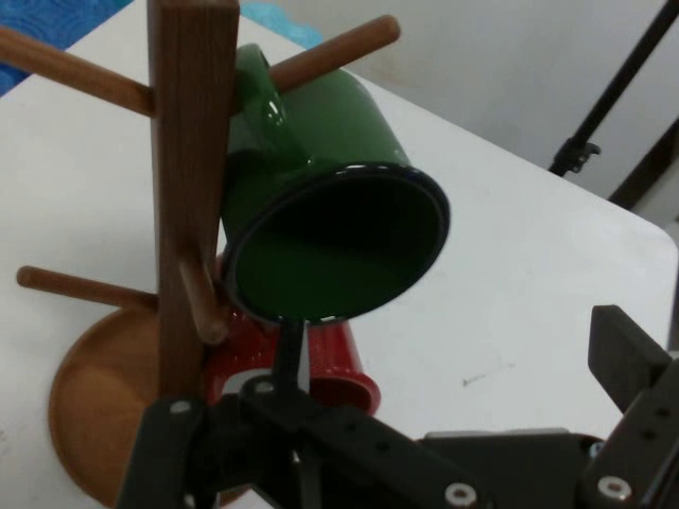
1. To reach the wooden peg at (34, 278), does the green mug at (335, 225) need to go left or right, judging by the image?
Left
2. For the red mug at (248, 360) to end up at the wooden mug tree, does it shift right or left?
Left
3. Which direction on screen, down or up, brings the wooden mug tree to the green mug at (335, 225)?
Up
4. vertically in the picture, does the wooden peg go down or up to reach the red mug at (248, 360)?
Down
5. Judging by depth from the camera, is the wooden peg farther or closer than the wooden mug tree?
Closer
